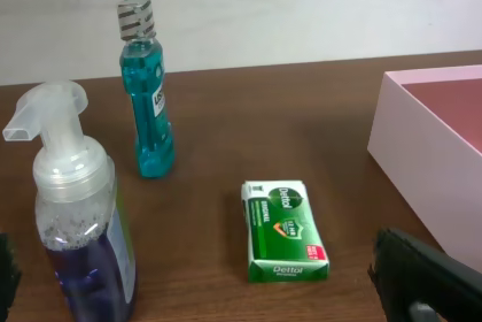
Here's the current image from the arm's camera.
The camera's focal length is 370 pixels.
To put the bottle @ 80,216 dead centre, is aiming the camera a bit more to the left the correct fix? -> yes
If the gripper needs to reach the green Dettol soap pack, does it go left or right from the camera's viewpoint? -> right
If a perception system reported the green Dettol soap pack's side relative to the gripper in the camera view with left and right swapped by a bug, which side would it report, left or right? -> left
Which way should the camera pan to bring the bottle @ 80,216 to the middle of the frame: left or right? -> left
